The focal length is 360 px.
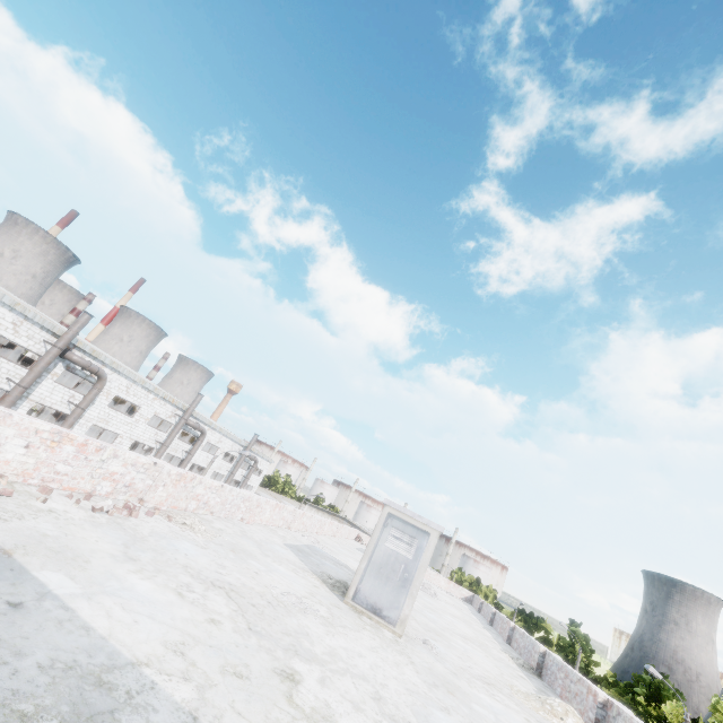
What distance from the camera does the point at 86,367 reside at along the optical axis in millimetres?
23750

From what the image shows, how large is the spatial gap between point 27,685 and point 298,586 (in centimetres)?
576

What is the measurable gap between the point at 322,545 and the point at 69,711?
14.8 meters

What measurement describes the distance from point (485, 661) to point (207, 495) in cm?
855

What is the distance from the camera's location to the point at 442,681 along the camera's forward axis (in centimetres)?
611

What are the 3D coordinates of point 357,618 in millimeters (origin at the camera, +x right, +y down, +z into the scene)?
(-79, 5115, 7195)

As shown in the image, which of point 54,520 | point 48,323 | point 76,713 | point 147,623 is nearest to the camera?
point 76,713

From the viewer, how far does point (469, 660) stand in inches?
345

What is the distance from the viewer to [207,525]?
817cm

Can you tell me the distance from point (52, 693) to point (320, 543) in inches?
555

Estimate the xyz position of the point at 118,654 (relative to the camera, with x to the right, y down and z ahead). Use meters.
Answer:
(-1.84, 2.22, 2.73)

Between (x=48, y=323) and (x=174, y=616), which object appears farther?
(x=48, y=323)

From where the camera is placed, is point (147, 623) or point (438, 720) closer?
point (147, 623)

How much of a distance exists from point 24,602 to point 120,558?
5.49 feet

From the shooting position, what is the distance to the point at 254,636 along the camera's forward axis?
417cm

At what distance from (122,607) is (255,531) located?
778 cm

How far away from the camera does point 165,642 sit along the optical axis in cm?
319

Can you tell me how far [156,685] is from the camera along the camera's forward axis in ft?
8.64

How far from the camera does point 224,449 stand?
42969 millimetres

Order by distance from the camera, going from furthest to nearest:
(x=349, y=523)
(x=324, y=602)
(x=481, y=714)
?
(x=349, y=523)
(x=324, y=602)
(x=481, y=714)

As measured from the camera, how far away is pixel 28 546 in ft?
11.6

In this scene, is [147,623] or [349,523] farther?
[349,523]

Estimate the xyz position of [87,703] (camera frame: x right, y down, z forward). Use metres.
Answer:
(-1.66, 2.08, 2.20)
